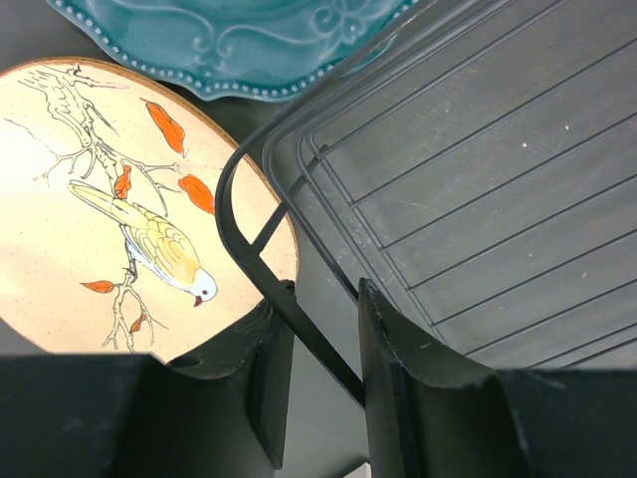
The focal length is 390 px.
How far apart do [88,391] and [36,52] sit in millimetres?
237

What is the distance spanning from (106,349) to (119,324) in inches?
0.92

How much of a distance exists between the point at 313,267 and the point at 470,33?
150 millimetres

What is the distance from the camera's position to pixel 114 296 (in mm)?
253

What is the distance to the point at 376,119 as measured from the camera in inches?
7.90

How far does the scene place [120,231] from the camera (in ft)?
0.762

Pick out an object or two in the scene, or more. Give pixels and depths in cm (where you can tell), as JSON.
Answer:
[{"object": "cream-yellow bird plate", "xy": [100, 219], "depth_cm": 23.0}, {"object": "rim wire", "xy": [248, 250]}]

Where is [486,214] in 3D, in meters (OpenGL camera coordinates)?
(0.092, 0.014, -0.220)

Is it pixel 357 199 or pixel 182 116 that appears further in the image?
pixel 357 199

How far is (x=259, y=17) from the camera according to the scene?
0.175 meters

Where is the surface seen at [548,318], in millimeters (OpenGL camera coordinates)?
(145, -50, -247)

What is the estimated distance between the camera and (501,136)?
0.200 metres

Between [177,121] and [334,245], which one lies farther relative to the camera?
[334,245]

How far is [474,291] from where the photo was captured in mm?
243

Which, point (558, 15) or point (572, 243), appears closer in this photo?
point (558, 15)

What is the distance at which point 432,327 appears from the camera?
0.257 m

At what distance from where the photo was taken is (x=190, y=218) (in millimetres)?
224

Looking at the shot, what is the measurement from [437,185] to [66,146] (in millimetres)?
204
